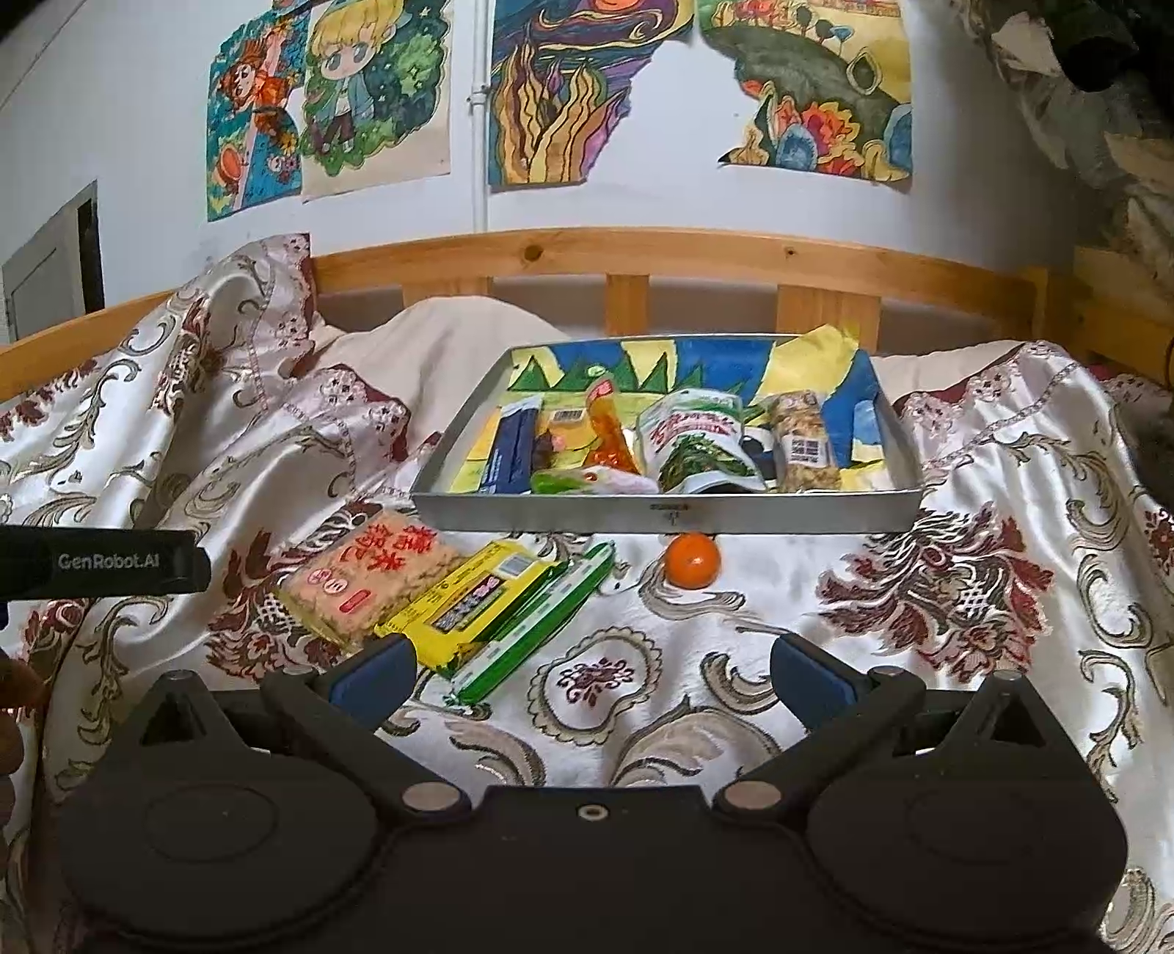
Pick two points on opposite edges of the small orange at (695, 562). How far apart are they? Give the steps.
Actual span ~ 3.3 cm
Edges: (665, 562), (720, 562)
Span in pixels = 720 - 665 = 55 px
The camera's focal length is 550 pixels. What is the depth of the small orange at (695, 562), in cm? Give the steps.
Distance = focal length * actual span / span in pixels = 550 * 3.3 / 55 = 33.0 cm
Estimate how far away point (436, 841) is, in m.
0.048
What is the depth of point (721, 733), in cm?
19.3
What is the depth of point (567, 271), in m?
0.577
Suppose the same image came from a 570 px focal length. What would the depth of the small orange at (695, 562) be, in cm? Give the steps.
Distance = focal length * actual span / span in pixels = 570 * 3.3 / 55 = 34.2 cm
